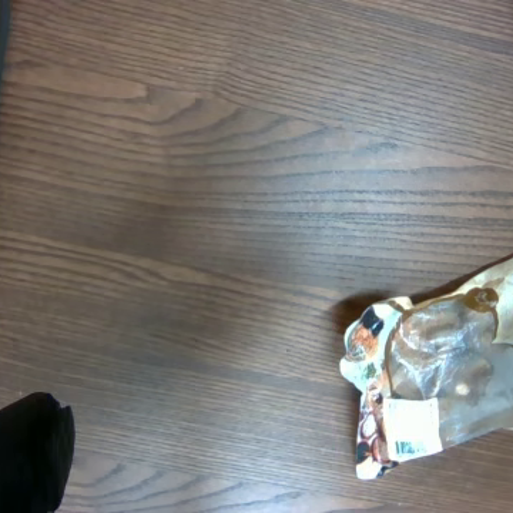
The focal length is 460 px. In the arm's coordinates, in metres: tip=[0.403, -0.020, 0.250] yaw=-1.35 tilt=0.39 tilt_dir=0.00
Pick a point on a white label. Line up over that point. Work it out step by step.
White label: at (411, 415)
Going straight down, the gripper lands at: (256, 276)
Gap right in the image: about 0.110 m
Gap up in the image: about -0.098 m
Image right, in the arm's axes = (cos(yaw), sin(yaw)) = (cos(-1.35), sin(-1.35)) = (0.219, -0.976)
Image up, in the arm's axes = (-sin(yaw), cos(yaw)) = (0.976, 0.219)
Move = gap right * image right + gap up * image up = 0.110 * (0.219, -0.976) + (-0.098) * (0.976, 0.219) = (-0.072, -0.129) m
Goal = tip + move = (0.403, -0.020) + (-0.072, -0.129) = (0.331, -0.149) m
Length of the move = sqrt((-0.072)^2 + (-0.129)^2) = 0.148 m
Lined up to begin with (within 0.02 m)? 0.148 >= 0.02, so no
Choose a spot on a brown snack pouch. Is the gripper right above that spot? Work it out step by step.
Brown snack pouch: at (433, 349)
Going straight down, the gripper lands at: (256, 276)
Gap right in the image: about 0.125 m
Gap up in the image: about -0.050 m
Image right, in the arm's axes = (cos(yaw), sin(yaw)) = (cos(-1.35), sin(-1.35)) = (0.219, -0.976)
Image up, in the arm's axes = (-sin(yaw), cos(yaw)) = (0.976, 0.219)
Move = gap right * image right + gap up * image up = 0.125 * (0.219, -0.976) + (-0.050) * (0.976, 0.219) = (-0.021, -0.133) m
Goal = tip + move = (0.403, -0.020) + (-0.021, -0.133) = (0.382, -0.153) m
Length of the move = sqrt((-0.021)^2 + (-0.133)^2) = 0.135 m
Lined up (within 0.02 m)? 0.135 >= 0.02, so no
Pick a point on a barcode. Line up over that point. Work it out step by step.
Barcode: at (405, 448)
Going straight down, the gripper lands at: (256, 276)
Gap right in the image: about 0.107 m
Gap up in the image: about -0.122 m
Image right, in the arm's axes = (cos(yaw), sin(yaw)) = (cos(-1.35), sin(-1.35)) = (0.219, -0.976)
Image up, in the arm's axes = (-sin(yaw), cos(yaw)) = (0.976, 0.219)
Move = gap right * image right + gap up * image up = 0.107 * (0.219, -0.976) + (-0.122) * (0.976, 0.219) = (-0.096, -0.131) m
Goal = tip + move = (0.403, -0.020) + (-0.096, -0.131) = (0.307, -0.151) m
Length of the move = sqrt((-0.096)^2 + (-0.131)^2) = 0.162 m
Lined up to begin with (within 0.02 m)? 0.162 >= 0.02, so no
